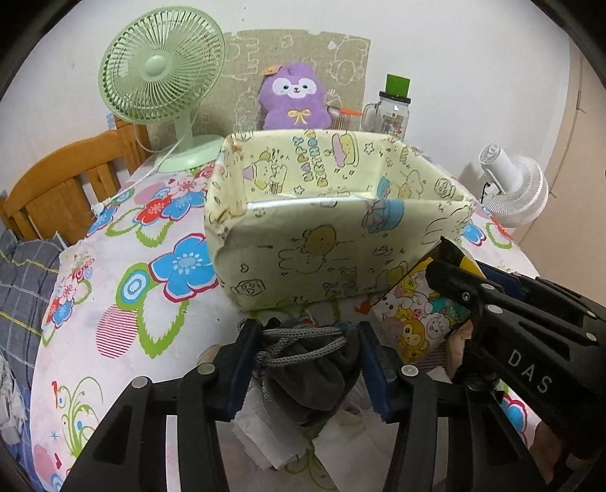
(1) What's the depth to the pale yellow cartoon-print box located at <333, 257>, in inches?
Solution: roughly 5.7 inches
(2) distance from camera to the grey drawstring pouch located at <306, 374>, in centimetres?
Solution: roughly 9.5 centimetres
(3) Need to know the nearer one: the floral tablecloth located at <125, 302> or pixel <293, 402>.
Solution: pixel <293, 402>
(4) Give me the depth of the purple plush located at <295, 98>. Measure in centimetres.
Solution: roughly 37.4 centimetres
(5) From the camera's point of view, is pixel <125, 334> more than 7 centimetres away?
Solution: yes
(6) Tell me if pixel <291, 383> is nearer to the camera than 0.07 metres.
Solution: no
